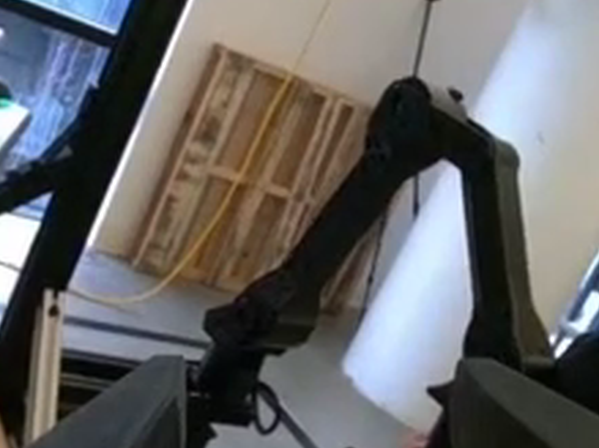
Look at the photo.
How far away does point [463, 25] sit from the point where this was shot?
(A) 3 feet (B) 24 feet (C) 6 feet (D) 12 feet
(D) 12 feet
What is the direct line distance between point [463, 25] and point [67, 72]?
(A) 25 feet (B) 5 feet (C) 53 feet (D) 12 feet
(B) 5 feet
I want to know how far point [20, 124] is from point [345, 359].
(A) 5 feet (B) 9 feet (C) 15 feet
(B) 9 feet
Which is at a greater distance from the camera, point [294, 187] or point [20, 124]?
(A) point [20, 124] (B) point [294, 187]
(B) point [294, 187]
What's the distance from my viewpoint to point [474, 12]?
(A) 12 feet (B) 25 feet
(A) 12 feet
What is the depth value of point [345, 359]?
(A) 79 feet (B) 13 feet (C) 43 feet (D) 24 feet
(B) 13 feet
